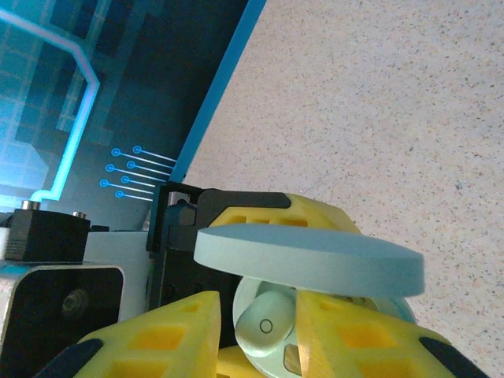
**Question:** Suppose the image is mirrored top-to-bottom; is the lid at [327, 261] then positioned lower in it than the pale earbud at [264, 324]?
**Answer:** yes

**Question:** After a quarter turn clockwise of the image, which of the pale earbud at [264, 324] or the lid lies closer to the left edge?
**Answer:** the pale earbud

